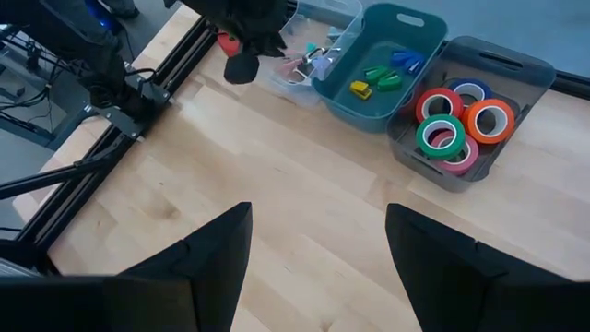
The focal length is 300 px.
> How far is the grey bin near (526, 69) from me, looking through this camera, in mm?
409 mm, roughly.
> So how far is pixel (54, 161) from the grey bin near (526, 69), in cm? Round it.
About 95 cm apart.
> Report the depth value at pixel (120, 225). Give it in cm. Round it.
I'd say 59 cm.
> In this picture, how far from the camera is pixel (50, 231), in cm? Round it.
The depth is 61 cm.
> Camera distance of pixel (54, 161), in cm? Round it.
It's roughly 71 cm from the lens.
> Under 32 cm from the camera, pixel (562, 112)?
no
